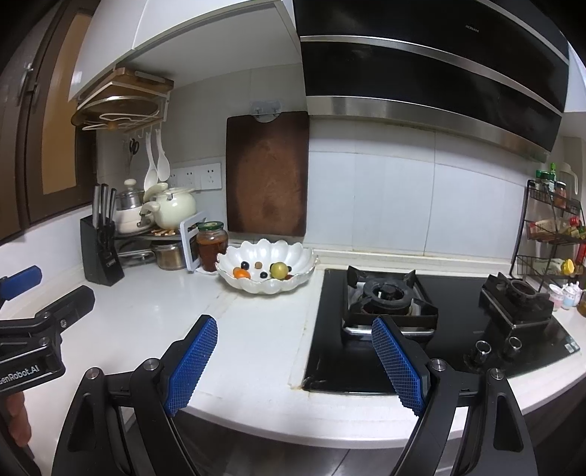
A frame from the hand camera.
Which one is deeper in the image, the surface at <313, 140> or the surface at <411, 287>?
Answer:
Probably the surface at <313, 140>.
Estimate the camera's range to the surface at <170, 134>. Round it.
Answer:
The depth is 0.73 m.
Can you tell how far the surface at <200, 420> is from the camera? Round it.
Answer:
Depth: 0.25 m.
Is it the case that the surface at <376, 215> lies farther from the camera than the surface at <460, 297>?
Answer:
yes
